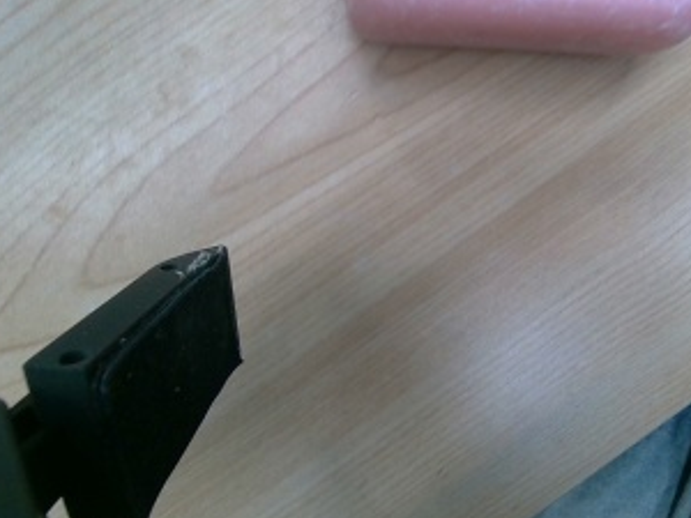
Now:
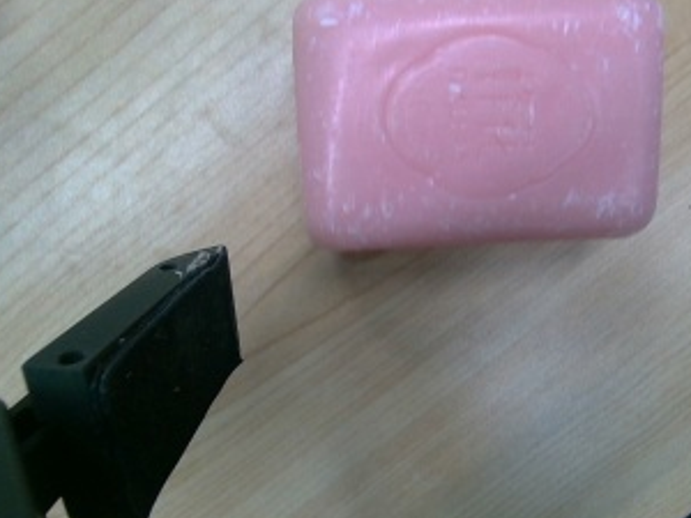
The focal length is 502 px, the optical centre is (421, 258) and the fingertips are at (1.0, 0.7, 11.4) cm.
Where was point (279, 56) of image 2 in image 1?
out of view
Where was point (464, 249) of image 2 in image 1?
[516, 64]
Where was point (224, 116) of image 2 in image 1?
out of view
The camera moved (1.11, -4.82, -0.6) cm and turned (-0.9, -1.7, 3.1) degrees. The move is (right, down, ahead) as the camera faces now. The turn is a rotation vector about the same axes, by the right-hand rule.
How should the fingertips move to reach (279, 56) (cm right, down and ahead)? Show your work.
Match in image 1: out of view, so can't triangulate
Depth by eye ≈ 11.9 cm
Right of the camera = (x − centre x) × depth / focal length = (279 − 421) × 11.9 / 502 = -3.4 cm
Down from the camera = (y − centre y) × depth / focal length = (56 − 258) × 11.9 / 502 = -4.8 cm
Offset = (right, down, depth) − fingertips = (-3.4, -4.8, 11.9) − (1.0, 0.7, 11.4) = (-4.4, -5.5, 0.5) cm
Between the fingers? no
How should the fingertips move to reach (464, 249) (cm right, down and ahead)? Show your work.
Match in image 1: (516, 64)
Lens distortion: small
Corrected for the turn = (516, 64) rotated by (0.9, 1.7, -3.1) degrees = (521, 48)
Disparity in y = 48 − 249 = -201 px
Pixels from centre = 48 − 258 = -210 px
Depth = (focal length × move down − pixels from centre × move ahead) / disparity = (502 × (-4.82) − (-210) × (-0.6)) / (-201) = (-2419.64 − 126) / (-201) = -2545.64 / (-201) = 12.7 cm
Right of the camera = (x − centre x) × depth / focal length = (464 − 421) × 12.7 / 502 = 1.1 cm
Down from the camera = (y − centre y) × depth / focal length = (249 − 258) × 12.7 / 502 = -0.2 cm
Offset = (right, down, depth) − fingertips = (1.1, -0.2, 12.7) − (1.0, 0.7, 11.4) = (0.1, -0.9, 1.3) cm
Between the fingers? no
